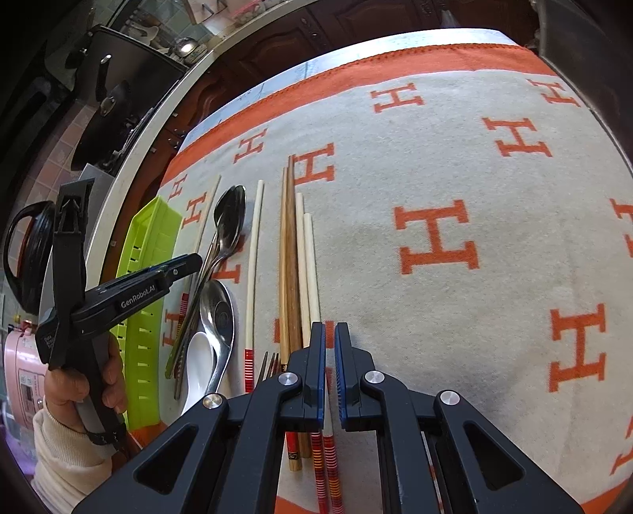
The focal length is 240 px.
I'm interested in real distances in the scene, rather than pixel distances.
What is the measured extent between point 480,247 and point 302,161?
162 mm

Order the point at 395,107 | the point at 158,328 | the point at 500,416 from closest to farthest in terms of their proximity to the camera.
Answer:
1. the point at 500,416
2. the point at 395,107
3. the point at 158,328

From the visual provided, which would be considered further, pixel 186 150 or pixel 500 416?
pixel 186 150

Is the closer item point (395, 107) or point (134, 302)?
point (134, 302)

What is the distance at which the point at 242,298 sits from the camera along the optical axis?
187mm

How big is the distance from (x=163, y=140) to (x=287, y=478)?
673mm

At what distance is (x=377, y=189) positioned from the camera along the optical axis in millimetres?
159

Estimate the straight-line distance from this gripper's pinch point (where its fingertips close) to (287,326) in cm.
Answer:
3.7

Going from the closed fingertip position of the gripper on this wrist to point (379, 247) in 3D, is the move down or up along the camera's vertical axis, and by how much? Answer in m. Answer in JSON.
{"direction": "up", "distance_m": 0.051}

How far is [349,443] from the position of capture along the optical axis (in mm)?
117

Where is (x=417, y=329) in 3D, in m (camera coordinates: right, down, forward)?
(0.049, 0.032, 0.122)

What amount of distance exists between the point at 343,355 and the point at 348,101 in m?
0.237

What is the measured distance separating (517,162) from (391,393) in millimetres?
165

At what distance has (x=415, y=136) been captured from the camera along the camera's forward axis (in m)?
0.157

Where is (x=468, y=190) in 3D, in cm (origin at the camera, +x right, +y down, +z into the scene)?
(8.9, -5.0, 12.9)

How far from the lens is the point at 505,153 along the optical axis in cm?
12.1

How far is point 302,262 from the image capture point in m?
0.167

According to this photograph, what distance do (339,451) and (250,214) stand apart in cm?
20.3

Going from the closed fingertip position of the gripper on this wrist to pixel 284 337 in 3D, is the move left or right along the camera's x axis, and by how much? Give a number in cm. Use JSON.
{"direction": "left", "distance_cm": 2.9}

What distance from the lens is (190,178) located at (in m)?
0.315

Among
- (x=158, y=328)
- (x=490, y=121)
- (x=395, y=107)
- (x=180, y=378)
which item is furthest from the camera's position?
(x=158, y=328)

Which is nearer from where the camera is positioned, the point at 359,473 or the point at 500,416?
the point at 500,416

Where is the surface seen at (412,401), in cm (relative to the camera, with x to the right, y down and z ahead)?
(2.5, 3.9, 6.2)

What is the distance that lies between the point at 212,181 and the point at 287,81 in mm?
204

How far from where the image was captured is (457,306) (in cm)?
11.6

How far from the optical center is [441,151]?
0.144 meters

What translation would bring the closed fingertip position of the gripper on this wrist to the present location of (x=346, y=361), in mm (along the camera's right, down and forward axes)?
(6, -3, -45)
